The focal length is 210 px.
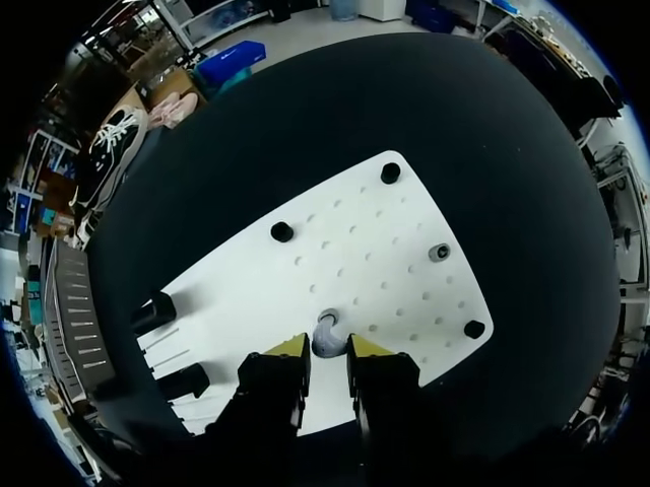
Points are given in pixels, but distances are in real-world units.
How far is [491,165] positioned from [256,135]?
0.682 ft

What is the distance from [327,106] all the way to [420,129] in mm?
83

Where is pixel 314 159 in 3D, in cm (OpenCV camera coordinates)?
(-1.1, -7.1, 15.0)

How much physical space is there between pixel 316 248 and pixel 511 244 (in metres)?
0.157

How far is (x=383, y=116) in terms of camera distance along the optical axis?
14.9 centimetres

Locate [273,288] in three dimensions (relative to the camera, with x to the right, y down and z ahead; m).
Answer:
(-0.036, 0.022, 0.135)

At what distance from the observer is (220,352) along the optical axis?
5.28 inches

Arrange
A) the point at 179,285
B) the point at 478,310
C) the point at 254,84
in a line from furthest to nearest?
1. the point at 254,84
2. the point at 179,285
3. the point at 478,310

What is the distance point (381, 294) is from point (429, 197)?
74 millimetres

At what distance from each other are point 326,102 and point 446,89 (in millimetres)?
131

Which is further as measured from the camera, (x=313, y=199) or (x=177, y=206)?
(x=177, y=206)

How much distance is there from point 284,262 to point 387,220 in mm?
71

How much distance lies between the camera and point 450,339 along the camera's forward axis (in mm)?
121

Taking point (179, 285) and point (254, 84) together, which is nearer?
point (179, 285)

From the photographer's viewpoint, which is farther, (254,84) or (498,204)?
(254,84)

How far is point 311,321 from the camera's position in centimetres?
13.1

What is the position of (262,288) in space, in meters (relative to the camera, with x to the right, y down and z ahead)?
(-0.044, 0.022, 0.136)

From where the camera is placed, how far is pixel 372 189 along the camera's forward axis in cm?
13.6

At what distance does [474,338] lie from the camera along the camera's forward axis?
112 millimetres

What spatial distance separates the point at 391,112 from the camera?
14.9 cm

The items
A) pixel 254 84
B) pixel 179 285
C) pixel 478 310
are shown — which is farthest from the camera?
pixel 254 84

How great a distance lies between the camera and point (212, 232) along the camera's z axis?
0.151 meters

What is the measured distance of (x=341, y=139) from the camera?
0.150 metres
